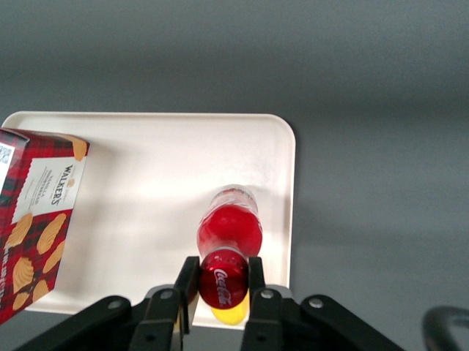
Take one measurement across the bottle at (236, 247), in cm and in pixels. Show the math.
Real size ≈ 4.2 cm
Opposite edges: (198, 247), (260, 247)
Size in the image = 260 - 198 = 62 px
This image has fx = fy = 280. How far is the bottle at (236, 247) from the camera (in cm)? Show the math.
Depth = focal length × real size / size in the image = 280 × 4.2 / 62 = 19.0 cm
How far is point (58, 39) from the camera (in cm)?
35.9
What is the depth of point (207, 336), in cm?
36.2
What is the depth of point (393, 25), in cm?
32.3
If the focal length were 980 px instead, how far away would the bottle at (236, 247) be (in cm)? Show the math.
Depth = focal length × real size / size in the image = 980 × 4.2 / 62 = 66.4 cm
